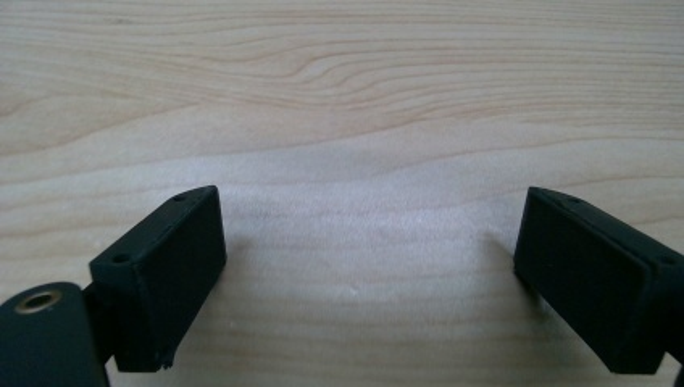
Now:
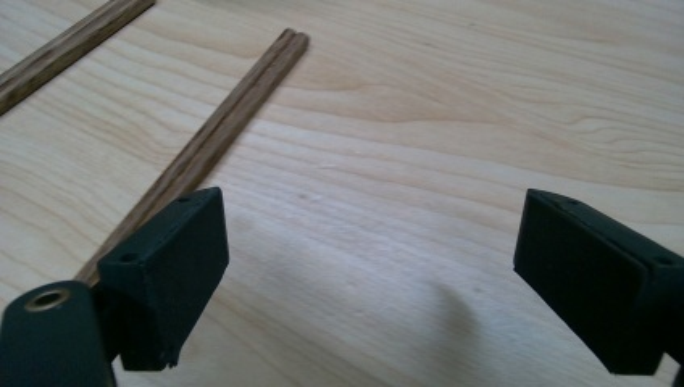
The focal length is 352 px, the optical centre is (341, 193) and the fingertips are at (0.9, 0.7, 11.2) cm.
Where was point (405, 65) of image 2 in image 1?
[86, 59]
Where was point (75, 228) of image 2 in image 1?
out of view
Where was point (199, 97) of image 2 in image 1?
out of view
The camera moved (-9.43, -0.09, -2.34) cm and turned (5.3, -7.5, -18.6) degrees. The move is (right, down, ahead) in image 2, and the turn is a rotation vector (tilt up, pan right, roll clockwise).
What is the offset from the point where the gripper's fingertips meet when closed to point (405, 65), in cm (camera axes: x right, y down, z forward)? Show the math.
Same point in image 1: (86, 59)
Lens distortion: small
Corrected for the turn = (86, 59) rotated by (-5.3, 7.5, 18.6) degrees = (201, 44)
Disparity in x = 201 - 405 = -204 px
Pixels from centre = 201 - 341 = -140 px
Depth = (focal length · move right - pixels from centre · move ahead) / disparity = (352 · (-9.43) - (-140) · (-2.34)) / (-204) = (-3319.36 - 327.6) / (-204) = -3646.96 / (-204) = 17.9 cm
Right of the camera = (x - centre x) · depth / focal length = (405 - 341) · 17.9 / 352 = 3.3 cm
Down from the camera = (y - centre y) · depth / focal length = (65 - 193) · 17.9 / 352 = -6.5 cm
From the fingertips = (right, down, depth) - fingertips = (3.3, -6.5, 17.9) - (0.9, 0.7, 11.2) = (2.4, -7.2, 6.7) cm
Between the fingers? no
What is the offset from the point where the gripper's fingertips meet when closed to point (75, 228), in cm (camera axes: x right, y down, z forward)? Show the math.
Same point in image 1: out of view, so can't triangulate
Depth ≈ 12.2 cm
Right of the camera = (x - centre x) · depth / focal length = (75 - 341) · 12.2 / 352 = -9.2 cm
Down from the camera = (y - centre y) · depth / focal length = (228 - 193) · 12.2 / 352 = 1.2 cm
From the fingertips = (right, down, depth) - fingertips = (-9.2, 1.2, 12.2) - (0.9, 0.7, 11.2) = (-10.1, 0.5, 1.0) cm
Between the fingers? no
